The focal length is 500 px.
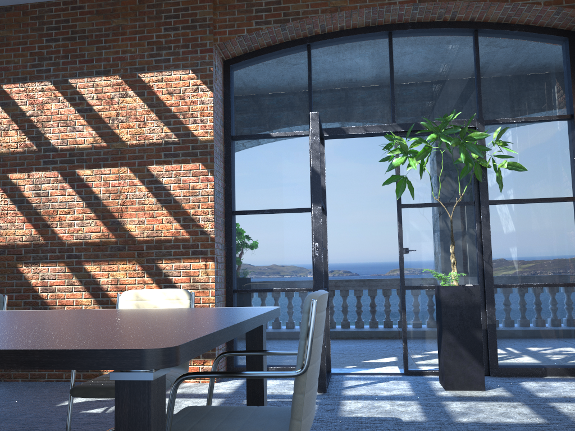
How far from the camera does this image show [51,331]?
172 centimetres

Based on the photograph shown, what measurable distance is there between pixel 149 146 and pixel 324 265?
2.15m

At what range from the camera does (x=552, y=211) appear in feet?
16.1

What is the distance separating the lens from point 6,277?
5.13m

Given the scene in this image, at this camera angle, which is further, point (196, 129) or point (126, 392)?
point (196, 129)

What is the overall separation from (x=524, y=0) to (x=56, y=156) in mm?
4846

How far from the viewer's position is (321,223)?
436cm

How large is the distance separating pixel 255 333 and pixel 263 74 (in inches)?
137

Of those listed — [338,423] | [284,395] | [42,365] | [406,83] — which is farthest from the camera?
[406,83]

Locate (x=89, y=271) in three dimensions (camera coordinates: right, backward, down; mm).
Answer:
(-1992, -5008, 368)

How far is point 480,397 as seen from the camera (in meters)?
3.96

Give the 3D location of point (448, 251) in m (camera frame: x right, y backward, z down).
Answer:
(1.62, -5.00, 0.16)

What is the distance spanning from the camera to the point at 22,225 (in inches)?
203

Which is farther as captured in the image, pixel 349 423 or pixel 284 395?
pixel 284 395

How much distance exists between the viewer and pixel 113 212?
5.03m

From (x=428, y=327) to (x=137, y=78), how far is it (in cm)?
389

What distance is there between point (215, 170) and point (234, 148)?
53cm

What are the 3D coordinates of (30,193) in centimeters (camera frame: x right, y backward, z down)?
(-268, -518, -43)

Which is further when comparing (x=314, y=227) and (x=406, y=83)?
(x=406, y=83)

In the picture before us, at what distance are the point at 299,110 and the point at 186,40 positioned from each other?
1.36 metres

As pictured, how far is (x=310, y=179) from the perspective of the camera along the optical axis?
5.18 meters

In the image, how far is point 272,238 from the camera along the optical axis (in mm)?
5263

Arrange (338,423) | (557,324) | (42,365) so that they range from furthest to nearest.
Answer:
(557,324), (338,423), (42,365)
